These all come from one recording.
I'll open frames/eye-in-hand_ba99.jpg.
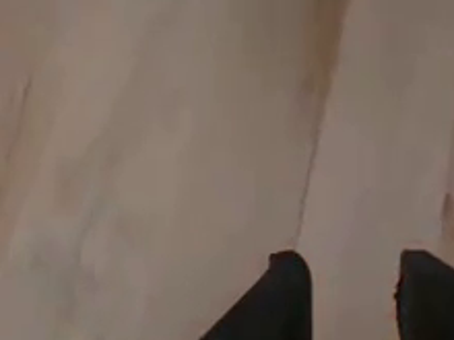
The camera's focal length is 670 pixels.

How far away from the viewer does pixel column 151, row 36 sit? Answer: 256 mm
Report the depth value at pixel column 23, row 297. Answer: 217 mm
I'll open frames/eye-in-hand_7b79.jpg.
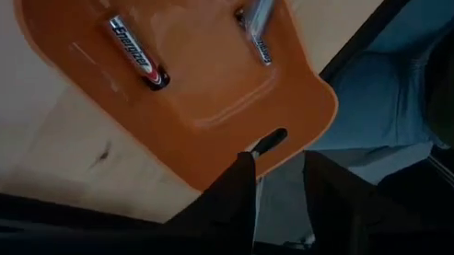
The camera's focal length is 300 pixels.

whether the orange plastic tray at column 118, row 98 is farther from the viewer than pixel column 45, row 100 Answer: No
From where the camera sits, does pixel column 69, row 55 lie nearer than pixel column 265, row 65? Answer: Yes
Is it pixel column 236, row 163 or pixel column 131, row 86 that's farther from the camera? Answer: Pixel column 131, row 86
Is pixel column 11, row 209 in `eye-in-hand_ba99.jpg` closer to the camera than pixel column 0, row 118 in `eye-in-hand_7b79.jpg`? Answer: No
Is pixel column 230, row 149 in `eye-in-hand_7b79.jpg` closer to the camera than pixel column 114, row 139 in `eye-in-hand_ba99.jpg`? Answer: Yes
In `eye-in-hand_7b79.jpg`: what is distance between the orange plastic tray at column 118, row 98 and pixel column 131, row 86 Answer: 21 mm
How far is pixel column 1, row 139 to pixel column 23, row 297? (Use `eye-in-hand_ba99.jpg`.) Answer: 58 mm
